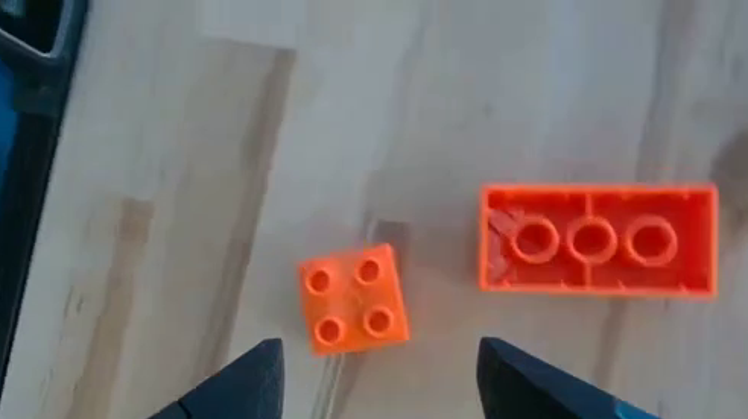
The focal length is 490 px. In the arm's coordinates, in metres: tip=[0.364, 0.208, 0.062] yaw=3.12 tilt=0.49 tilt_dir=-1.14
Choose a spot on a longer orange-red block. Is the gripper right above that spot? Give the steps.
Longer orange-red block: at (599, 240)
Where the gripper would land: (412, 340)
Gap right in the image ≈ 0.057 m
Gap up in the image ≈ 0.030 m
Image right, in the arm's axes = (cos(yaw), sin(yaw)) = (cos(3.12), sin(3.12)) = (-1.000, 0.022)
Image up, in the arm's axes = (-sin(yaw), cos(yaw)) = (-0.022, -1.000)
Move = gap right * image right + gap up * image up = 0.057 * (-1.000, 0.022) + 0.030 * (-0.022, -1.000) = (-0.058, -0.029) m
New position = tip + move = (0.364, 0.208) + (-0.058, -0.029) = (0.306, 0.179) m
Length of the move = sqrt((-0.058)^2 + (-0.029)^2) = 0.065 m
Lined up (within 0.02 m)? 0.065 >= 0.02, so no
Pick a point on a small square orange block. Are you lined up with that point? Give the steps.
Small square orange block: at (354, 298)
Where the gripper would land: (412, 340)
Gap right in the image ≈ -0.016 m
Gap up in the image ≈ 0.014 m
Image right, in the arm's axes = (cos(yaw), sin(yaw)) = (cos(3.12), sin(3.12)) = (-1.000, 0.022)
Image up, in the arm's axes = (-sin(yaw), cos(yaw)) = (-0.022, -1.000)
Move = gap right * image right + gap up * image up = -0.016 * (-1.000, 0.022) + 0.014 * (-0.022, -1.000) = (0.016, -0.014) m
New position = tip + move = (0.364, 0.208) + (0.016, -0.014) = (0.380, 0.194) m
Length of the move = sqrt(0.016^2 + (-0.014)^2) = 0.021 m
Lined up (within 0.02 m)? 0.021 >= 0.02, so no
